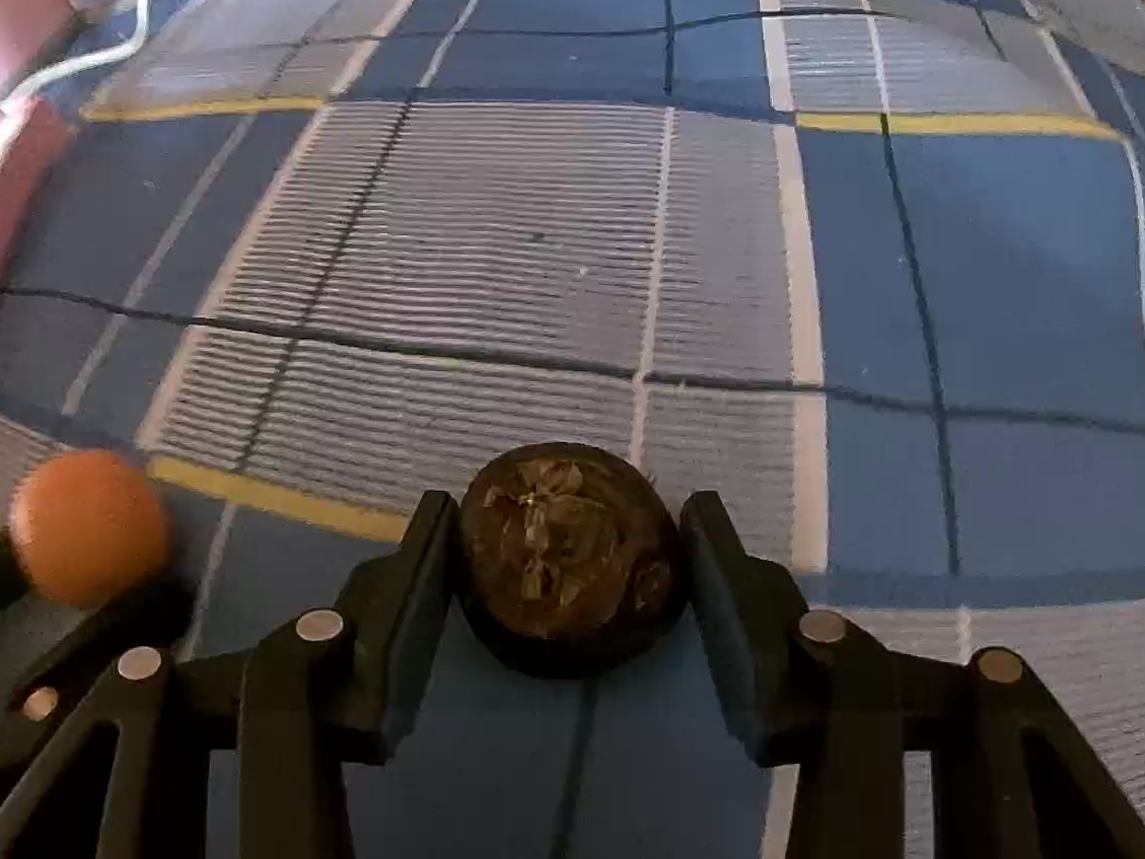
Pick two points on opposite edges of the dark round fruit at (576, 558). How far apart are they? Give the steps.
Physical size ≈ 3.7 cm
Edges: (464, 571), (679, 547)
Size in pixels = √((679 − 464)² + (571 − 547)²) = 216 px
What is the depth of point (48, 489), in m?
0.100
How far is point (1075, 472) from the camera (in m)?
0.120
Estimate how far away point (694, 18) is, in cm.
21.7
